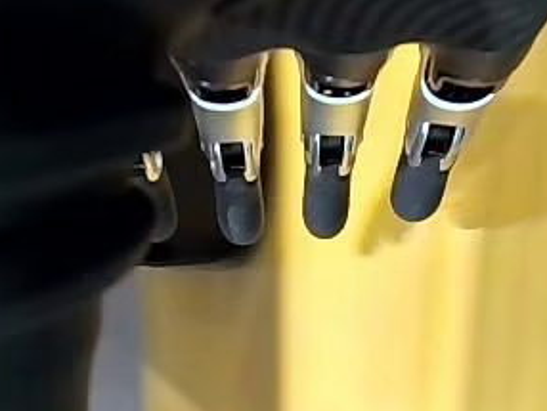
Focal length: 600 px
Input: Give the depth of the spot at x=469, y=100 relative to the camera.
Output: 11 centimetres.
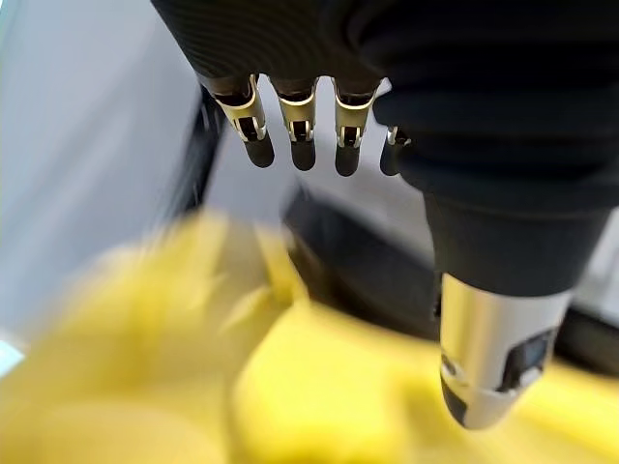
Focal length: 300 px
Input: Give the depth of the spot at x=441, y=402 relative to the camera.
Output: 16 centimetres.
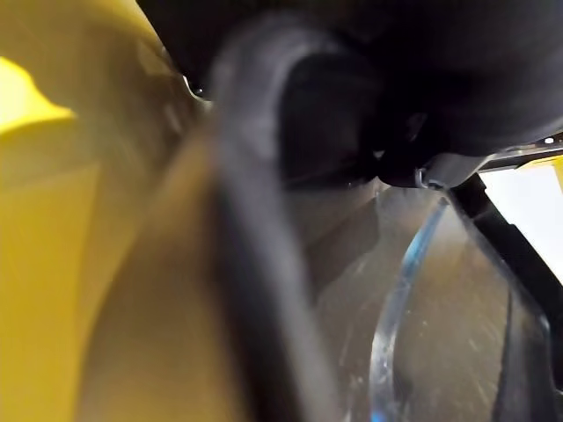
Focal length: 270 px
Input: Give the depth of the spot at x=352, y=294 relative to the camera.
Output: 10 centimetres.
